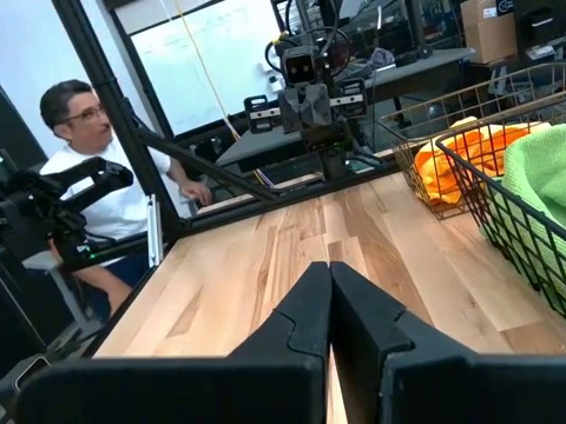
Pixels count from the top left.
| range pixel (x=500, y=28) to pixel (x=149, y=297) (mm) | 2005 |
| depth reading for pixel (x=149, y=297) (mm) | 607 |
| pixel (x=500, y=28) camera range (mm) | 1798 |
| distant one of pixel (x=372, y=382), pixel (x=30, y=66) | pixel (x=30, y=66) |
